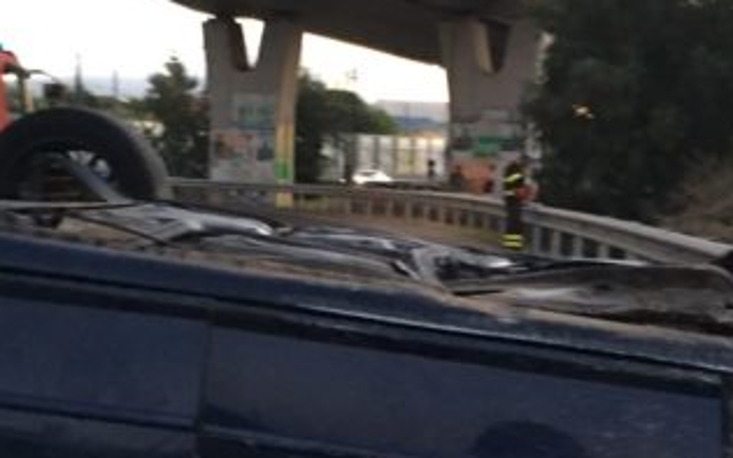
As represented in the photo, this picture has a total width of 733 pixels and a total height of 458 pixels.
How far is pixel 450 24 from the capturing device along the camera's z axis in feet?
186

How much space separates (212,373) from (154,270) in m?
0.29

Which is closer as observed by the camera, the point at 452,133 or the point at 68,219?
the point at 68,219

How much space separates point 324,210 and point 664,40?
11240 millimetres

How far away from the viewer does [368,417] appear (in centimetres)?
319

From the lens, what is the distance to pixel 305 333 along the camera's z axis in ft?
10.7

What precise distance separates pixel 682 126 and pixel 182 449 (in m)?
27.2

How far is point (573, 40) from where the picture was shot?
31210 millimetres

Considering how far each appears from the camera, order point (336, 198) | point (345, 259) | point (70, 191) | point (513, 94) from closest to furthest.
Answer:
point (345, 259) < point (70, 191) < point (336, 198) < point (513, 94)

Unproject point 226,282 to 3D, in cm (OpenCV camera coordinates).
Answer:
(-32, 12, 333)

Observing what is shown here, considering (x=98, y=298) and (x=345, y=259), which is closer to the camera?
(x=98, y=298)

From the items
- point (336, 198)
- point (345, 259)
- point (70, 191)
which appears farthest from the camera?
point (336, 198)

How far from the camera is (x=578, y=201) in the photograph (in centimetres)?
3056

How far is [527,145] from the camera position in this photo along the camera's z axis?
32983mm

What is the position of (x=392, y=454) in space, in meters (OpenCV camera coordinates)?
(0.06, 0.50, 3.16)

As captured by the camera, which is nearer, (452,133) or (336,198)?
(336,198)

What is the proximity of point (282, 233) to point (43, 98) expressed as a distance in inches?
684

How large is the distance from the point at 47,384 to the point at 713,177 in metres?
24.3

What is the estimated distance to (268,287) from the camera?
3.31 meters

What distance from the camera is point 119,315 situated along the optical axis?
3.31 meters

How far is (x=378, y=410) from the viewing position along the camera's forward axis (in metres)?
3.20

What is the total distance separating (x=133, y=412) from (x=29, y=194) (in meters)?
2.83

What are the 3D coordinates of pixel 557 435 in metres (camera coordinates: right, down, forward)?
(0.43, 0.46, 3.17)
